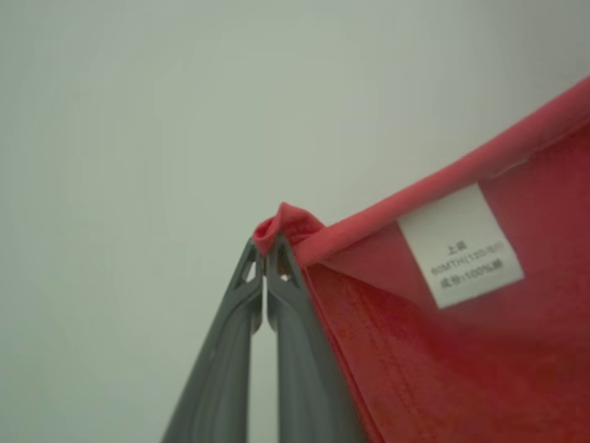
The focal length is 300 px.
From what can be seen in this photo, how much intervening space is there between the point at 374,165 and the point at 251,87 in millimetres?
195

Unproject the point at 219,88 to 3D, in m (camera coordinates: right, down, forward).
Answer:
(-0.103, -0.180, 0.400)

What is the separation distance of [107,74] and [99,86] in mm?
19

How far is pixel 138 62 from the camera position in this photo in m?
0.381

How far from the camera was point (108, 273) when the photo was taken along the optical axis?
35.9 cm

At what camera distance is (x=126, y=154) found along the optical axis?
378 millimetres

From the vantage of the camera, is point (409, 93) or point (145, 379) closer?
point (145, 379)

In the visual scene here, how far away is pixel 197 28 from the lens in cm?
40.2

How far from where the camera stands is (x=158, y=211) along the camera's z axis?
38.0 centimetres

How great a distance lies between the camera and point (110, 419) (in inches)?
13.38

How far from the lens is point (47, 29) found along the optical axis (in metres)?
0.363

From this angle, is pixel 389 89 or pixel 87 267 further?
pixel 389 89

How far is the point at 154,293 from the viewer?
14.49 inches

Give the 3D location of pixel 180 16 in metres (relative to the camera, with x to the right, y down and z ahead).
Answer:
(-0.156, -0.283, 0.399)

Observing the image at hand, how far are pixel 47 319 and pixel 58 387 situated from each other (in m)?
0.091

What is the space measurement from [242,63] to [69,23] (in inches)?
9.58

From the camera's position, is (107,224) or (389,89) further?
(389,89)

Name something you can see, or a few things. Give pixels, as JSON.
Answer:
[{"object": "white care label", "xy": [460, 246]}]
